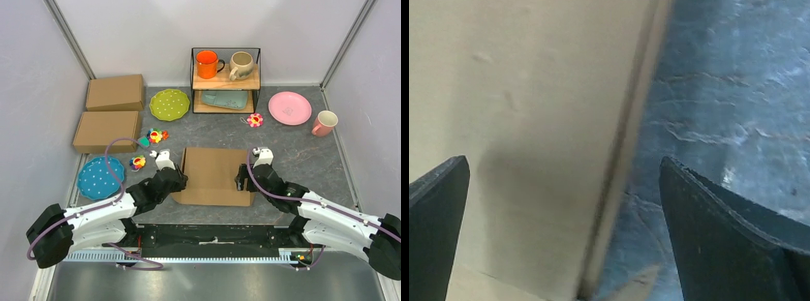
| hand lateral shift for the paper box at x=446, y=16 | 0.050 metres left |
| estimated depth of the paper box at x=446, y=16 | 0.173 metres |
